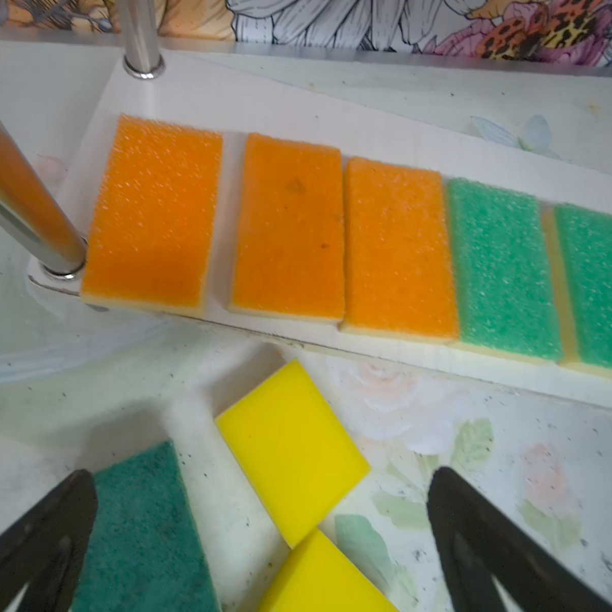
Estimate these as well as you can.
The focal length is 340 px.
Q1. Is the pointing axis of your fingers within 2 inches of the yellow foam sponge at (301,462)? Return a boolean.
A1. false

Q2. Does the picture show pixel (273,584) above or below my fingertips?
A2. below

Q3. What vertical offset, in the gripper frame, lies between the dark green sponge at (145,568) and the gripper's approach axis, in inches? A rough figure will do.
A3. 5 inches down

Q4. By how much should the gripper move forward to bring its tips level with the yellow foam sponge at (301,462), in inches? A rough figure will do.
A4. 4 inches

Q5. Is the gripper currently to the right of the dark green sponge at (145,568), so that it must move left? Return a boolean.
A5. true

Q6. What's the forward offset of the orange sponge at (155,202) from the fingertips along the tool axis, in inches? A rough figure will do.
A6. 6 inches

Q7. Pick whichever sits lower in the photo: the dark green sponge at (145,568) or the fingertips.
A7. the dark green sponge at (145,568)

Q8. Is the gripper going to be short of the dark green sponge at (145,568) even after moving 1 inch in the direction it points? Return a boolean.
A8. true

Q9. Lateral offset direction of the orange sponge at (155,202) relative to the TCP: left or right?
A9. left

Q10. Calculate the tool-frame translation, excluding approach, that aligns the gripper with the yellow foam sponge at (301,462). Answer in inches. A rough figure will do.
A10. 1 inch right; 4 inches down

